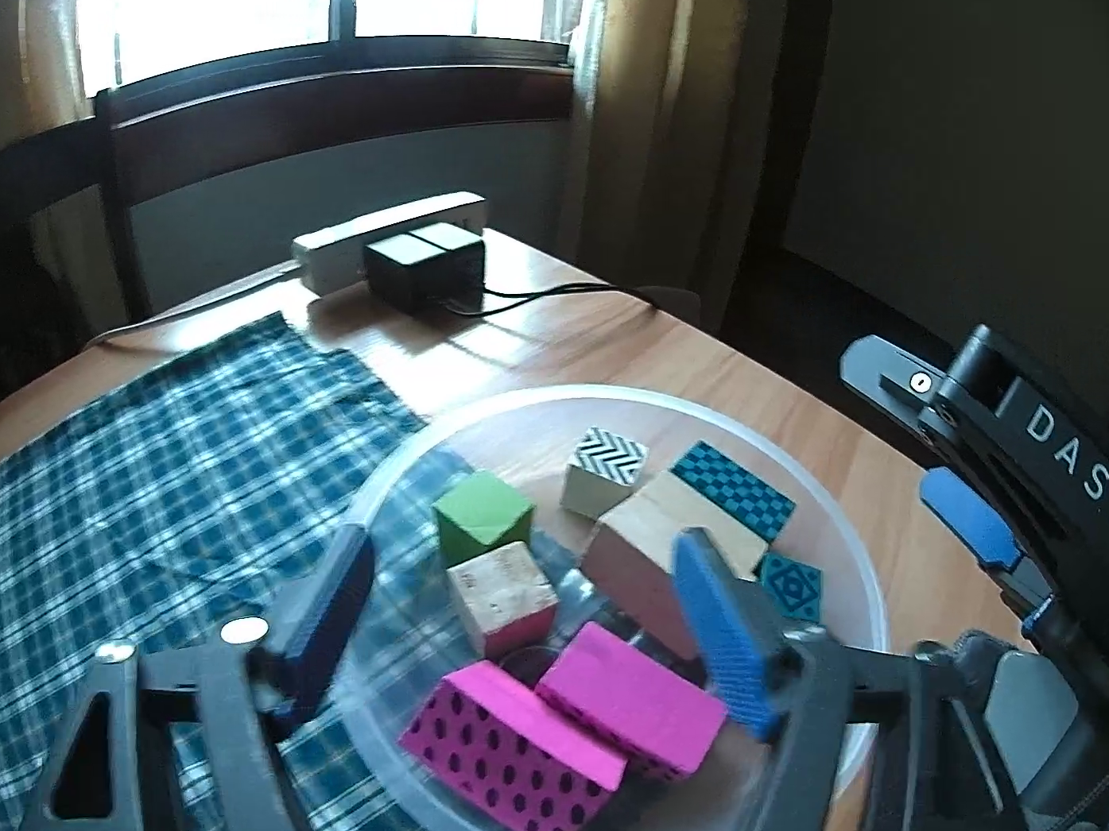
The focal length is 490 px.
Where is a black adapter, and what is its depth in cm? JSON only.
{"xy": [421, 268], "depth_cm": 33.9}
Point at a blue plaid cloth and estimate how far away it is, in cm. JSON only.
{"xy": [160, 515], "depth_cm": 19.6}
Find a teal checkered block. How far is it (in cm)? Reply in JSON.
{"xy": [726, 484], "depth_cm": 20.6}
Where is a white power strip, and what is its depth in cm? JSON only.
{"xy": [328, 254], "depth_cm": 34.7}
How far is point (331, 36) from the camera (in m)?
0.596
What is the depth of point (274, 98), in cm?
51.0
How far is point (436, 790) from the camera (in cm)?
11.7
